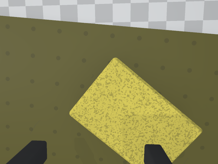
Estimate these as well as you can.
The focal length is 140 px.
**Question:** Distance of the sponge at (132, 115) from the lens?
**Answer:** 11.3 centimetres

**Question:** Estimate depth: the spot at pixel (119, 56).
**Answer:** 13.4 centimetres

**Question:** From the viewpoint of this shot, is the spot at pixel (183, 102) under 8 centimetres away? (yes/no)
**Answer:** no

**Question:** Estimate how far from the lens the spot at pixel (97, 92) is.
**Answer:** 11.2 centimetres

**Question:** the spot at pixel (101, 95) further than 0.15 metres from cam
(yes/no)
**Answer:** no

